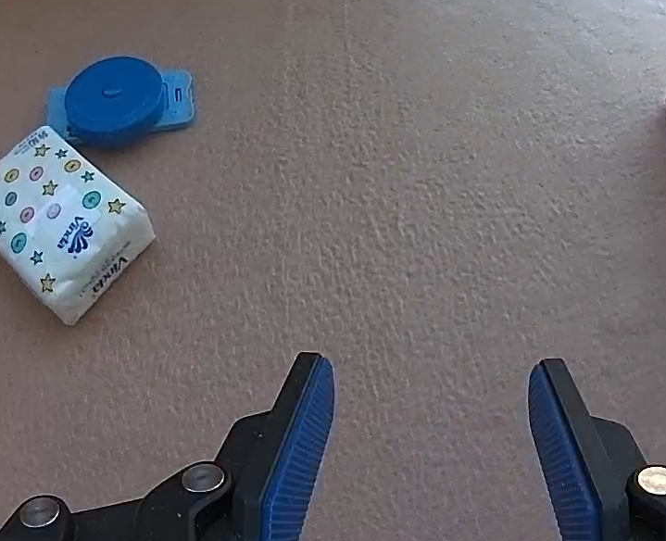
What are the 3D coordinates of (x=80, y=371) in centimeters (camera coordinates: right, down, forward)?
(-10.1, 4.1, 20.9)

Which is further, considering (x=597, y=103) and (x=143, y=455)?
(x=597, y=103)

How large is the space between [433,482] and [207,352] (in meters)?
0.098

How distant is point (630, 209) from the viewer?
25.8 cm

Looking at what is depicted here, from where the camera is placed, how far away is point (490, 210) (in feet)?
0.828

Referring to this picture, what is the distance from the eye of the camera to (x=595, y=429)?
0.088 metres

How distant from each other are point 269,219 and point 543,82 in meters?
0.175

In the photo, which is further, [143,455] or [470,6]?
[470,6]

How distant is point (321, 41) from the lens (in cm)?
29.5

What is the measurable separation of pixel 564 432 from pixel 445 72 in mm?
243

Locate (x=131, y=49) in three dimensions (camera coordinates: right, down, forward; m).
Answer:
(-0.116, -0.118, 0.286)

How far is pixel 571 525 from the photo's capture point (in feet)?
0.257

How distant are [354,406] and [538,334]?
0.083 metres

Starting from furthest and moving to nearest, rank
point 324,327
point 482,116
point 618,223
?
point 482,116
point 618,223
point 324,327

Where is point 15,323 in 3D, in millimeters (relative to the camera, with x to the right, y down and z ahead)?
(-135, 25, 214)

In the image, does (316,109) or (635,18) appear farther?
(635,18)

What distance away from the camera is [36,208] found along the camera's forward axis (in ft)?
0.677

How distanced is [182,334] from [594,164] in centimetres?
21.6

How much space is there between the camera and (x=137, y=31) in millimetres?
292

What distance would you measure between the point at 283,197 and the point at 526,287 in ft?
0.370

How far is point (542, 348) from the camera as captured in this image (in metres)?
0.224

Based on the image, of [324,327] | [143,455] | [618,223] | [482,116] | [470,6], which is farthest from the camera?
[470,6]

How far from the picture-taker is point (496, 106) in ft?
0.926
